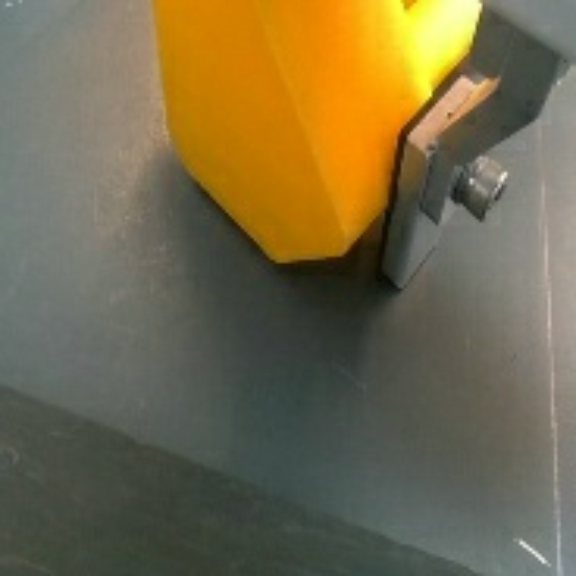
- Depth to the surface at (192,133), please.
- 13.8 centimetres
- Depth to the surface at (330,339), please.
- 12.7 centimetres
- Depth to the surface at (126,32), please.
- 17.6 centimetres
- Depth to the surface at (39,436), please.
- 9.9 centimetres
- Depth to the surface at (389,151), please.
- 12.3 centimetres
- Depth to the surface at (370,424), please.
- 11.8 centimetres
